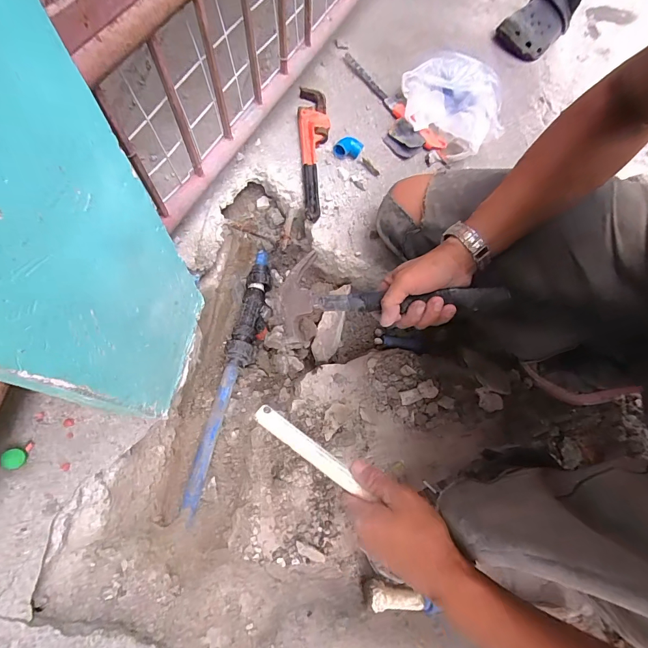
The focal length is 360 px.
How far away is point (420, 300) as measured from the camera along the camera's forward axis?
0.446 meters

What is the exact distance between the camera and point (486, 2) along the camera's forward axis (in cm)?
90.1

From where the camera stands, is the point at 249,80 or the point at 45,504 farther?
the point at 249,80

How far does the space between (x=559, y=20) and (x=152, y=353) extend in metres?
1.145

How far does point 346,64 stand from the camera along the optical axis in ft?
2.379

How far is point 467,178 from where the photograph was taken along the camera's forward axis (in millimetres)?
492

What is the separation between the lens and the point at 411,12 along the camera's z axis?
80.2 cm

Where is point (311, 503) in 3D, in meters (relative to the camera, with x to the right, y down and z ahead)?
(-0.017, 0.241, 0.486)

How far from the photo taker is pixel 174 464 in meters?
0.489

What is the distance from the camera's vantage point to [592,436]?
0.602 m

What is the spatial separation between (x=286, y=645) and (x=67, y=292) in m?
0.424

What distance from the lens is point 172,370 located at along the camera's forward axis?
0.429 meters

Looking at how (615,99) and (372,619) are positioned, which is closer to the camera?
(615,99)

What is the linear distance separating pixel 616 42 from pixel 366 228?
3.262ft

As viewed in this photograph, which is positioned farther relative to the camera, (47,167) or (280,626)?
(280,626)

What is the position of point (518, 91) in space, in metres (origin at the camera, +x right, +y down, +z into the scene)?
(0.444, -0.531, 0.849)

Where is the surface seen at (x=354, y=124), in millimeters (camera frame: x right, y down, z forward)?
(57, -379, 696)

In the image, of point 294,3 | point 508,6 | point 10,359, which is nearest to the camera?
point 10,359

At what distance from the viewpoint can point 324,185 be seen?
62.9 centimetres

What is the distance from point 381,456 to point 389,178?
0.481 metres

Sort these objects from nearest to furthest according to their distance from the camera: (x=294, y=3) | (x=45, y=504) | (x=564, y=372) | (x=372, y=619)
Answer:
(x=45, y=504) → (x=372, y=619) → (x=294, y=3) → (x=564, y=372)

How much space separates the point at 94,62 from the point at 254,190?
1.154ft

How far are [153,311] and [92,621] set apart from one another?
320 mm
